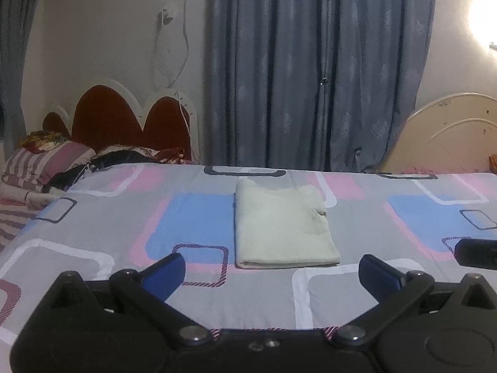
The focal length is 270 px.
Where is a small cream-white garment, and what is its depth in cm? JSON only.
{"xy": [283, 224], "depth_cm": 49.4}
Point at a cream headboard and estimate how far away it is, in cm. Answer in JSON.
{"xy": [466, 132], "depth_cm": 160.5}
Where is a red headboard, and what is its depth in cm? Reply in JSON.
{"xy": [129, 121], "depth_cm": 153.9}
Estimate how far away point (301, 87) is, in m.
1.51
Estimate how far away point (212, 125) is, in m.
1.56
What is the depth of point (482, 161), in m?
1.70
